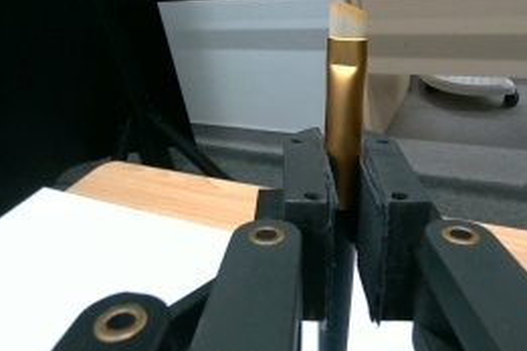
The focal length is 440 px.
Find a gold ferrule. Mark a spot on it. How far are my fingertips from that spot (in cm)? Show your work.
Where the fingertips would meet: at (332, 164), depth ≈ 11.2 cm
Gold ferrule: at (348, 49), depth ≈ 9.2 cm
Forward = object depth - fingertip depth = 9.2 - 11.2 = -2.0 cm
Right of the fingertips ≈ 0.2 cm
Down from the fingertips ≈ -2.5 cm
Straight-line distance = √(forward² + right² + down²) = √((-2.0)² + 0.2² + (-2.5)²) = 3.2 cm
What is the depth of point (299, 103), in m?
1.581
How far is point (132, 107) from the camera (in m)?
1.531
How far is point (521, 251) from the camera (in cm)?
37.5
